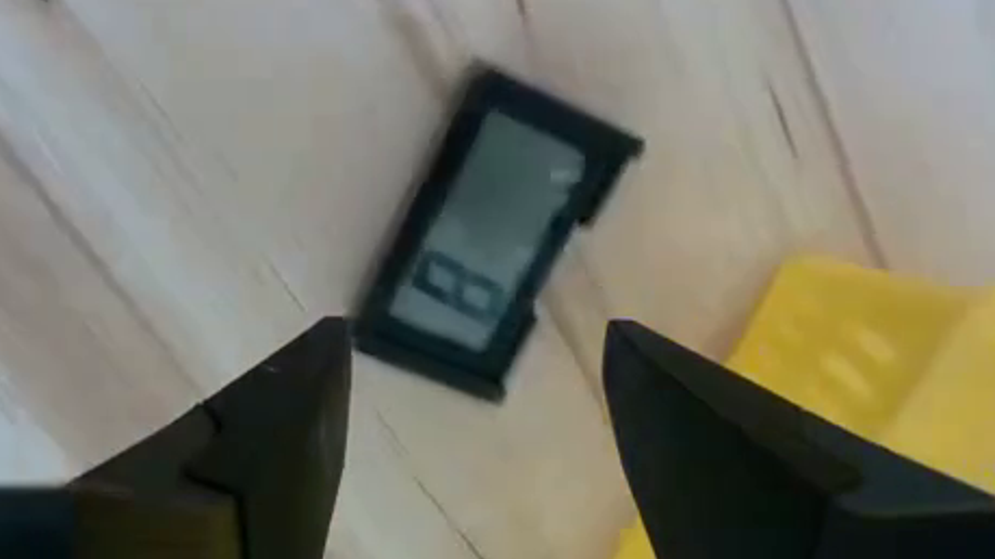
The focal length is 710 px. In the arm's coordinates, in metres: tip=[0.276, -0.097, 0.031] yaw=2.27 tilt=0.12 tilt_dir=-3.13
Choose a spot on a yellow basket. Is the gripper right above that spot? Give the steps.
Yellow basket: pixel (900, 354)
Where the gripper would land: (453, 275)
Offset right in the picture ≈ 0.075 m
Offset up in the picture ≈ -0.007 m
Picture right, in the arm's axes = (cos(yaw), sin(yaw)) = (cos(2.27), sin(2.27)) = (-0.644, 0.765)
Picture up, in the arm's axes = (-sin(yaw), cos(yaw)) = (-0.765, -0.644)
Move = offset right × picture right + offset up × picture up = 0.075 × (-0.644, 0.765) + (-0.007) × (-0.765, -0.644) = (-0.043, 0.062) m
New position = tip + move = (0.276, -0.097) + (-0.043, 0.062) = (0.233, -0.035) m
Distance to move = √((-0.043)² + 0.062²) = 0.075 m
Lined up (within 0.02 m)? 0.075 ≥ 0.02, so no
